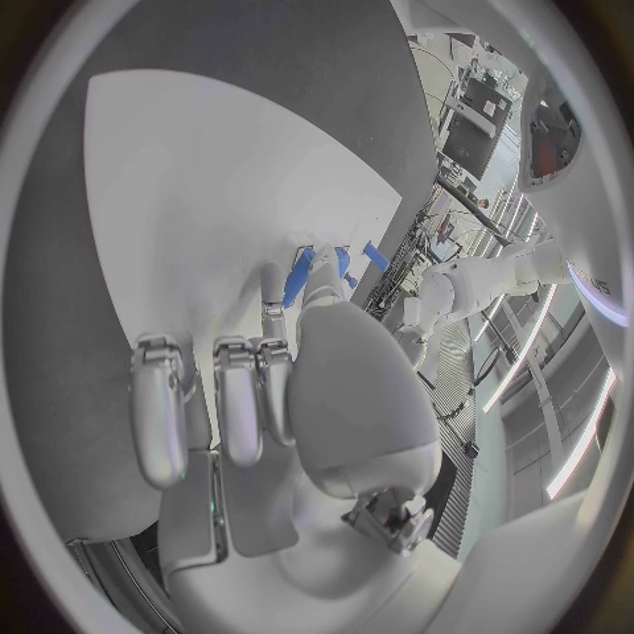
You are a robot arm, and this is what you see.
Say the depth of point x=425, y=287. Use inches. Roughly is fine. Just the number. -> 14
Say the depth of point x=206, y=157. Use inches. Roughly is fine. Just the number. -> 2
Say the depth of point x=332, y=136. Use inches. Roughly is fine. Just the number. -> 4
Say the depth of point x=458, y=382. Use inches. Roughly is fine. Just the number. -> 65
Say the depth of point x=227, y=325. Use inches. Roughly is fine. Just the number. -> 5
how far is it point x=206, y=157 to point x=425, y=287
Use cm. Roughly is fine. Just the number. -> 41
